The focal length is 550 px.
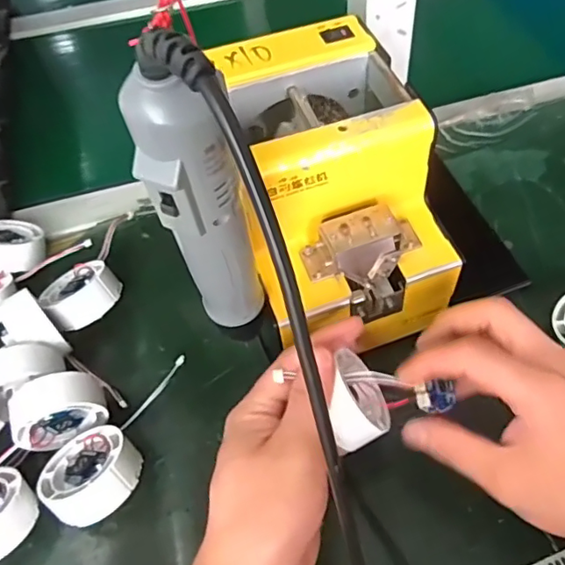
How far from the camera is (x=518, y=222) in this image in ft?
1.477

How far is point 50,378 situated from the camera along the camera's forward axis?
0.342 m

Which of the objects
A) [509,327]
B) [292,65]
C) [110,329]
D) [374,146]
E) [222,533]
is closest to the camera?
[222,533]

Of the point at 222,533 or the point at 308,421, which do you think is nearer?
the point at 222,533

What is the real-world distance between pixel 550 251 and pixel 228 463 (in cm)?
31.7

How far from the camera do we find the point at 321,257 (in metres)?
0.343

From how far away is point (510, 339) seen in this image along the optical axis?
0.905ft

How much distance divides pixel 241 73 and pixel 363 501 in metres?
0.275

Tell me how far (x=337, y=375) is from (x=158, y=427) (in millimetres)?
144

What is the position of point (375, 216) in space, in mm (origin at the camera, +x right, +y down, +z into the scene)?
(57, -40, 330)

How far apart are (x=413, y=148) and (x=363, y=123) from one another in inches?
1.34

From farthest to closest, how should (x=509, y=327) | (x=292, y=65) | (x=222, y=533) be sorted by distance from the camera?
(x=292, y=65), (x=509, y=327), (x=222, y=533)

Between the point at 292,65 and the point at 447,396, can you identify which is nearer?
the point at 447,396

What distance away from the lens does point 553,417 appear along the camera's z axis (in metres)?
0.247

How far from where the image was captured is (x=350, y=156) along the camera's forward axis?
310 mm

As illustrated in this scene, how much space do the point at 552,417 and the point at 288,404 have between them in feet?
0.419

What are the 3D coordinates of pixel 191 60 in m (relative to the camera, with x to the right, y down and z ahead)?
(-0.023, -0.058, 0.148)

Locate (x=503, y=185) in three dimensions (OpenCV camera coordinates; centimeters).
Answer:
(19.7, -8.6, 47.6)

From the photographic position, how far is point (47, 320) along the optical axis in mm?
387

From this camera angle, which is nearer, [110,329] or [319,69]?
[319,69]

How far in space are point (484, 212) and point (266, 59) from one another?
0.224 m

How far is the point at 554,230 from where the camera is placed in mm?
446

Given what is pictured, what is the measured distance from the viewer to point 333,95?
381 millimetres
